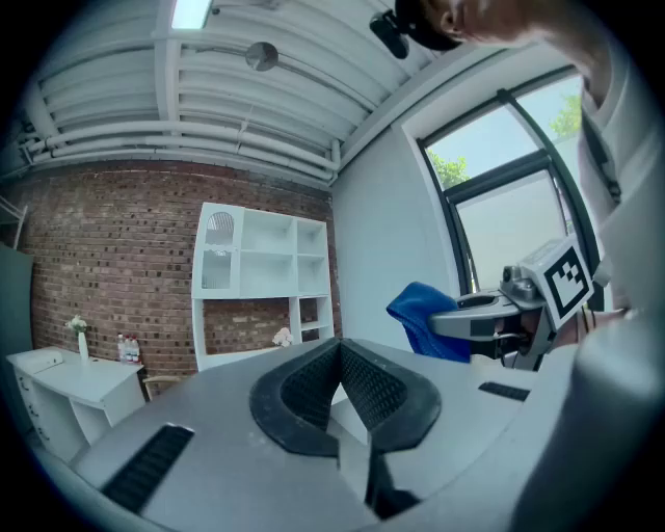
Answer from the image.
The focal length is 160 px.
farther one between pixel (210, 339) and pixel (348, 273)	pixel (348, 273)
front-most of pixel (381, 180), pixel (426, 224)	pixel (426, 224)
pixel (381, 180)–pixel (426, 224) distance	658 mm
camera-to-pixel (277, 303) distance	1316 mm
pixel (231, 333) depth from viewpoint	1050 mm
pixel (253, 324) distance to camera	1161 mm
